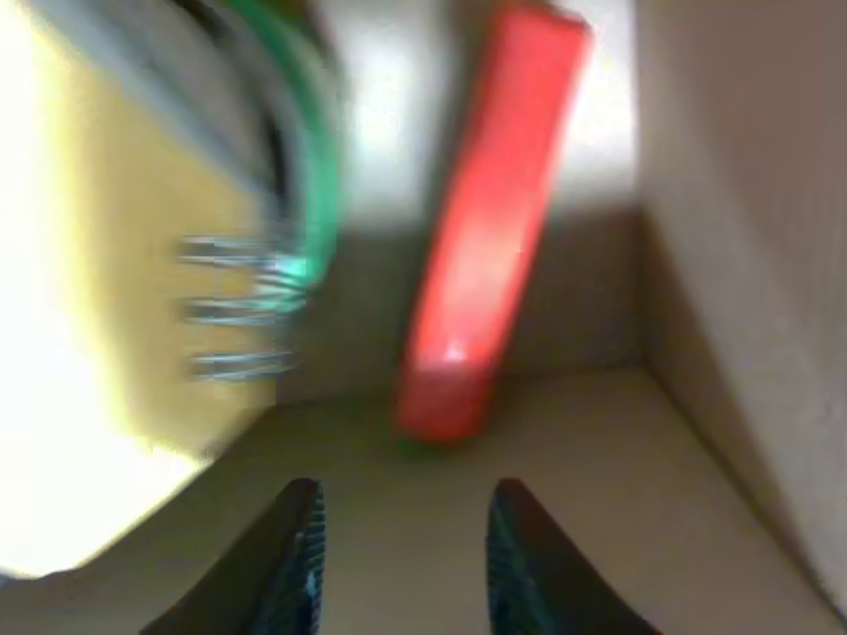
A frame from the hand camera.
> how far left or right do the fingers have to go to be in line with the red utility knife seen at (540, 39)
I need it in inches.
That's 1.2 inches to the right.
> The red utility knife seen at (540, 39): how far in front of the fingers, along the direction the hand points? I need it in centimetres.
7.1 centimetres in the pointing direction.
